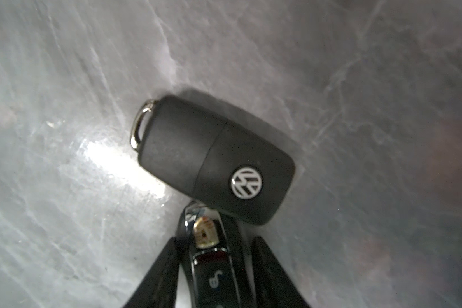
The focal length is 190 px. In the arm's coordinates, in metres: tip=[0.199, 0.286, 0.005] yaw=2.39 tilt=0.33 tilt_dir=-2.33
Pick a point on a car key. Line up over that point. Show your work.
Car key: at (210, 158)
Going straight down, the gripper lands at: (210, 248)
Gap right in the picture ≈ 0.000 m
Gap up in the picture ≈ 0.048 m
Picture right, in the arm's axes = (cos(yaw), sin(yaw)) = (cos(2.39), sin(2.39)) = (-0.731, 0.683)
Picture up, in the arm's axes = (-sin(yaw), cos(yaw)) = (-0.683, -0.731)
Move = gap right · picture right + gap up · picture up = 0.000 · (-0.731, 0.683) + 0.048 · (-0.683, -0.731) = (-0.033, -0.035) m
Target = tip + move = (0.199, 0.286) + (-0.033, -0.035) = (0.166, 0.251) m
Distance to move = √((-0.033)² + (-0.035)²) = 0.048 m
Already lined up (within 0.02 m)? 0.048 ≥ 0.02, so no
